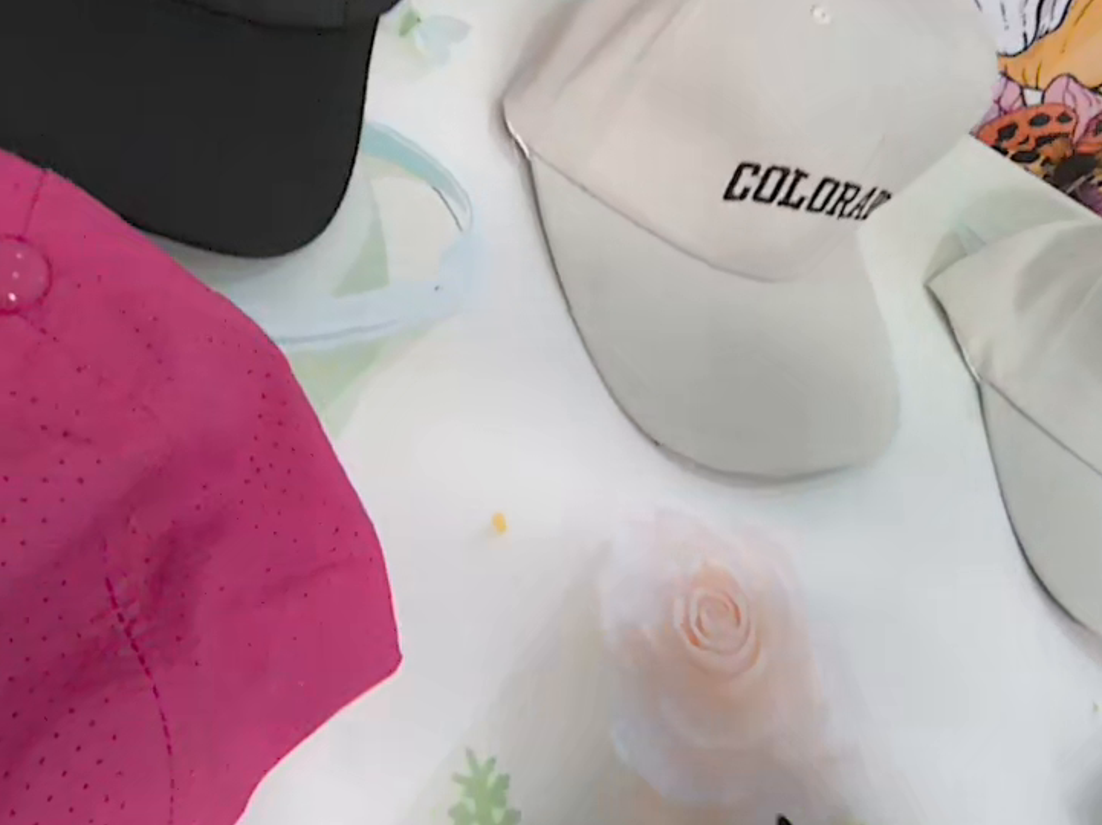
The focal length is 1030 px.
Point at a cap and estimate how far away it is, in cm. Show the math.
Location: (769, 66)
Opposite edges: (505, 102), (875, 209)
Span in the image = √((875 − 505)² + (209 − 102)²) = 385 px
Actual span ≈ 14.5 cm
Distance = focal length × actual span ÷ span in the image = 1030 × 14.5 ÷ 385 = 38.8 cm
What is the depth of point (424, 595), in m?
0.30
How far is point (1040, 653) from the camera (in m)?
0.44
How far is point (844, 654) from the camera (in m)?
0.38
